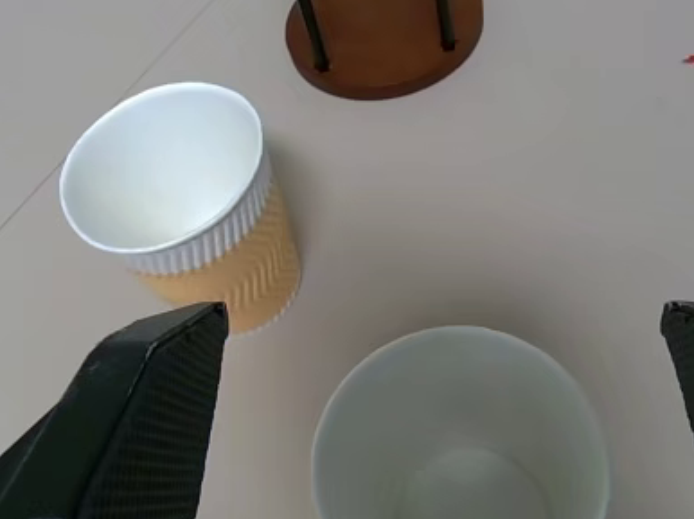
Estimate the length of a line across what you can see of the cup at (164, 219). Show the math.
True size ≈ 6.7 cm
Endpoints: (87, 242), (277, 187)
Apparent size = √((277 − 87)² + (242 − 187)²) = 198 px
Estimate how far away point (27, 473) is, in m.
0.061
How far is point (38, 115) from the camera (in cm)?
39.4
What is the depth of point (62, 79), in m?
0.406
